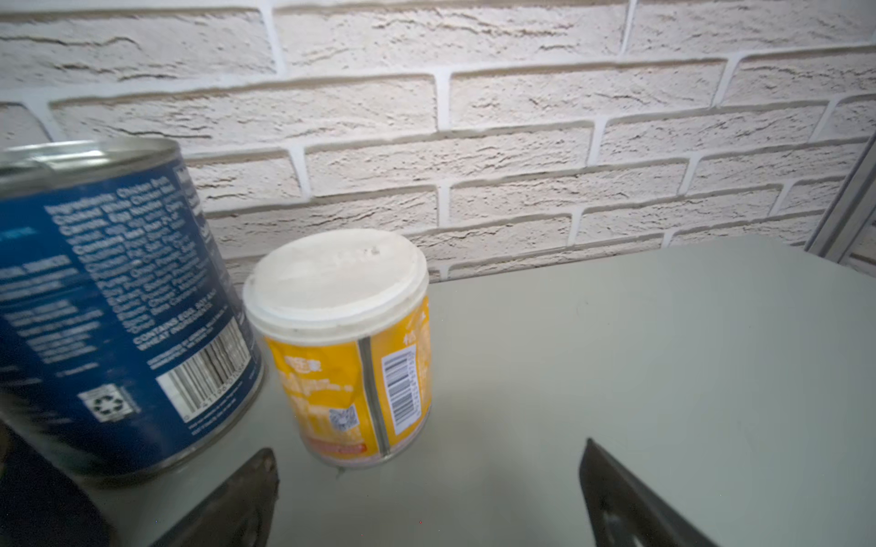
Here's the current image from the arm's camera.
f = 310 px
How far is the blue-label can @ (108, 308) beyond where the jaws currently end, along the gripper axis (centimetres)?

Estimated 2.5 cm.

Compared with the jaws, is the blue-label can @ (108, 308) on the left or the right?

From what I can see, left.

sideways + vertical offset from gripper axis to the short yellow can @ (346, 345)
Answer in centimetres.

Move 2.5 cm to the left and 2.9 cm up.

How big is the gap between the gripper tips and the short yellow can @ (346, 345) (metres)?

0.042 m, roughly.

